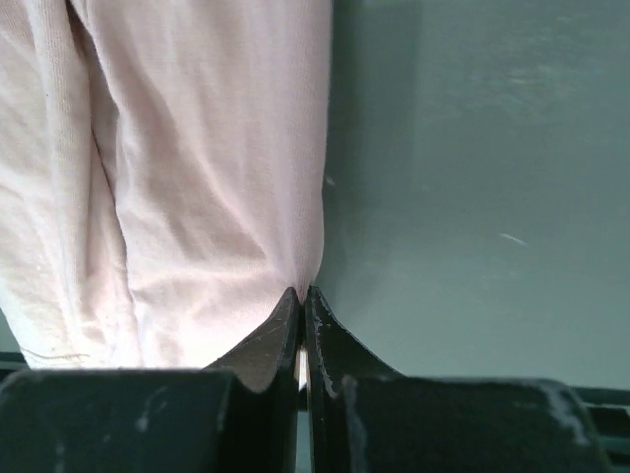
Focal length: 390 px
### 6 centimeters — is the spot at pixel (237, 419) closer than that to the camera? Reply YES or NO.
YES.

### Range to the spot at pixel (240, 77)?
13.8 centimeters.

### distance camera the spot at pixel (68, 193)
16.8 centimeters.

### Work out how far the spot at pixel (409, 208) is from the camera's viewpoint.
15.9 centimeters.

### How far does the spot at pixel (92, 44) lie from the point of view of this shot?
14.3 centimeters.

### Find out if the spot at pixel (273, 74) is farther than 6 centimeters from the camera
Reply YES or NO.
YES.

